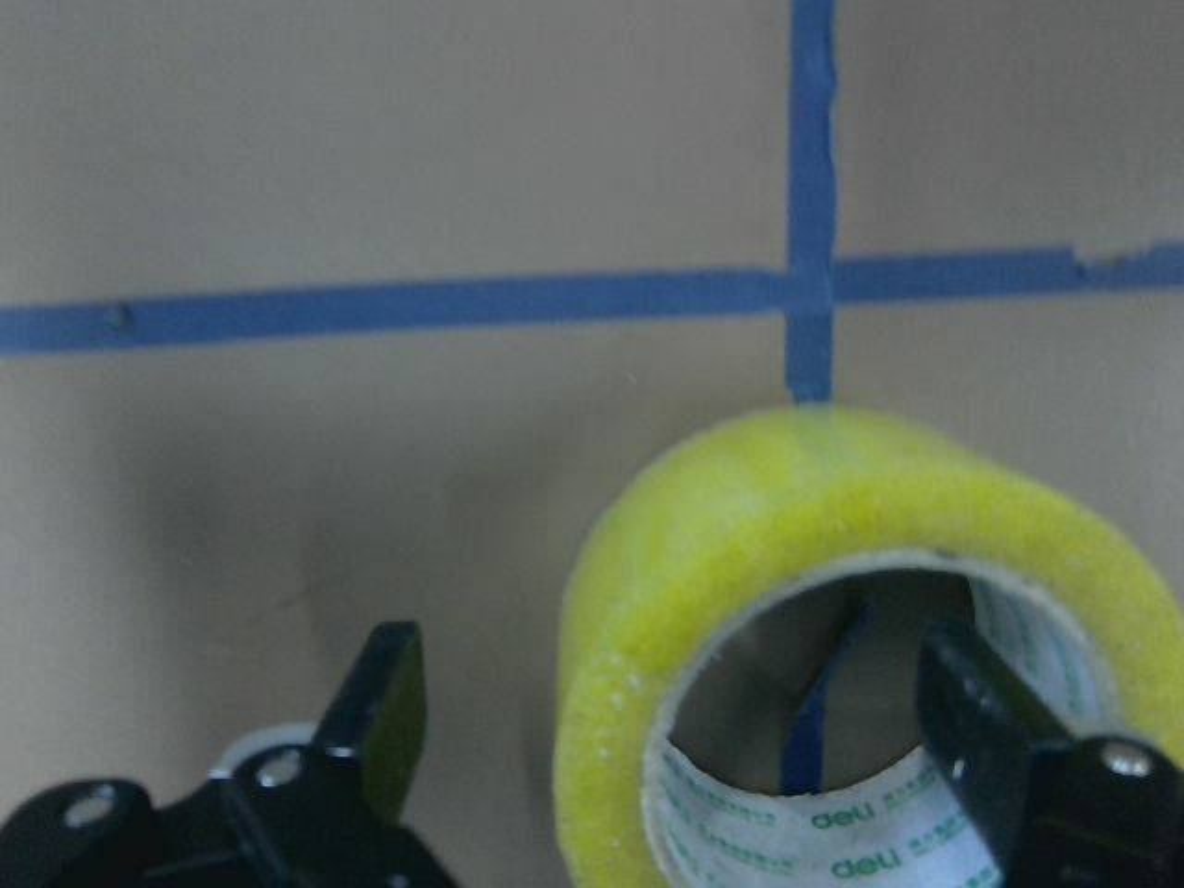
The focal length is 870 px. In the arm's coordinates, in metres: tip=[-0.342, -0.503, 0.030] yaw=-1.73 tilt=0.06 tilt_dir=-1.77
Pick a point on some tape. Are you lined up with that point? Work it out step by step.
Tape: at (783, 517)
Going straight down, the gripper lands at: (669, 651)
Gap right in the image ≈ 0.015 m
Gap up in the image ≈ 0.032 m
Image right, in the arm's axes = (cos(yaw), sin(yaw)) = (cos(-1.73), sin(-1.73)) = (-0.159, -0.987)
Image up, in the arm's axes = (-sin(yaw), cos(yaw)) = (0.987, -0.159)
Move = gap right · image right + gap up · image up = 0.015 · (-0.159, -0.987) + 0.032 · (0.987, -0.159) = (0.029, -0.020) m
Goal = tip + move = (-0.342, -0.503) + (0.029, -0.020) = (-0.313, -0.523) m
Length of the move = √(0.029² + (-0.020)²) = 0.035 m
Lined up (within 0.02 m)? 0.035 ≥ 0.02, so no
